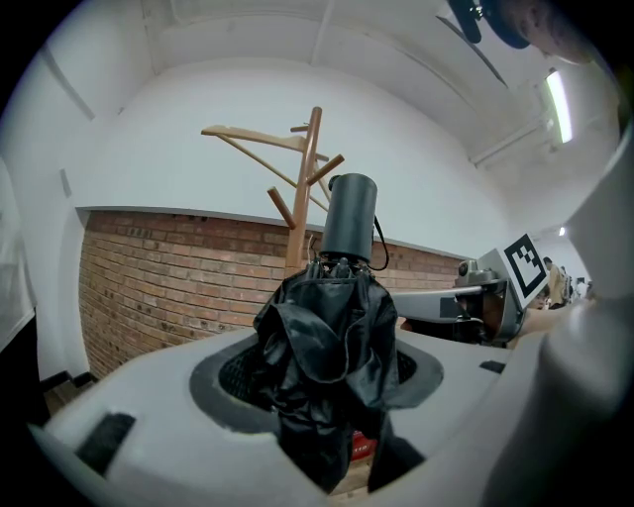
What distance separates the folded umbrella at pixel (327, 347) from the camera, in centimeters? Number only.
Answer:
6.4
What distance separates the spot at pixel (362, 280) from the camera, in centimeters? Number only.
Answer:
7.8
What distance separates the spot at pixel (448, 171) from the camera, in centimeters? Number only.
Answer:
99.2
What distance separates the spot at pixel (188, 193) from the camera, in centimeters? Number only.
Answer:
51.4
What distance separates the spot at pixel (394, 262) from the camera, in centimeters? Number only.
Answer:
86.6
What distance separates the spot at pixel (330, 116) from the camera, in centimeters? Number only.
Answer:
75.1
